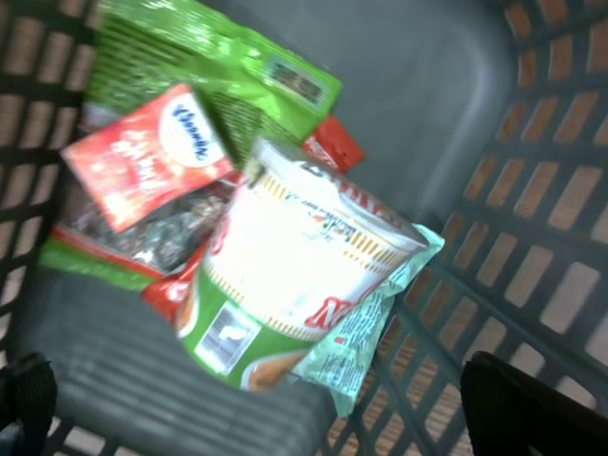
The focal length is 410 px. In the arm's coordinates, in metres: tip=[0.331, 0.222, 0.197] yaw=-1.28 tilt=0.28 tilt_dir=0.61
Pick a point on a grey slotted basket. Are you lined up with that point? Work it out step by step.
Grey slotted basket: pixel (540, 290)
Where the gripper would land: (275, 273)
Error right in the image: about 0.108 m
Error up in the image: about -0.003 m
Image right, in the arm's axes = (cos(yaw), sin(yaw)) = (cos(-1.28), sin(-1.28)) = (0.287, -0.958)
Image up, in the arm's axes = (-sin(yaw), cos(yaw)) = (0.958, 0.287)
Move = error right * image right + error up * image up = 0.108 * (0.287, -0.958) + (-0.003) * (0.958, 0.287) = (0.028, -0.104) m
Target = tip + move = (0.331, 0.222) + (0.028, -0.104) = (0.359, 0.118) m
Distance to move = sqrt(0.028^2 + (-0.104)^2) = 0.108 m
Lined up (within 0.02 m)? 0.108 >= 0.02, so no
